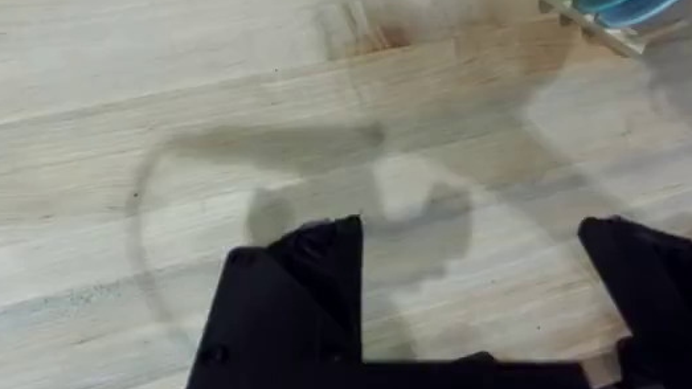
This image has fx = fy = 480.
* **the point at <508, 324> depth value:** 0.450 m.
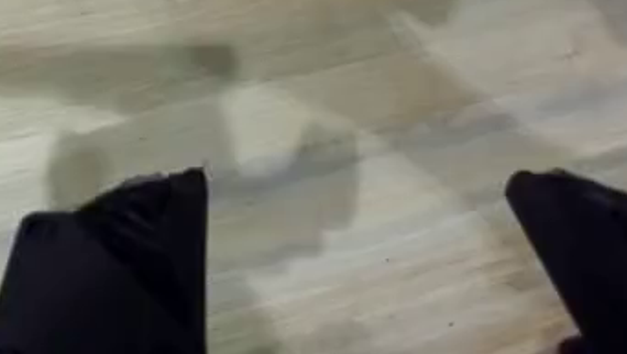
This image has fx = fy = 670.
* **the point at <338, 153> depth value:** 0.447 m.
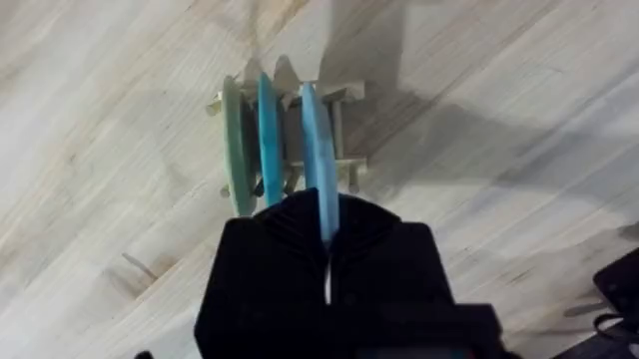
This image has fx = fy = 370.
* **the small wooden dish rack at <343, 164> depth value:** 0.329 m.
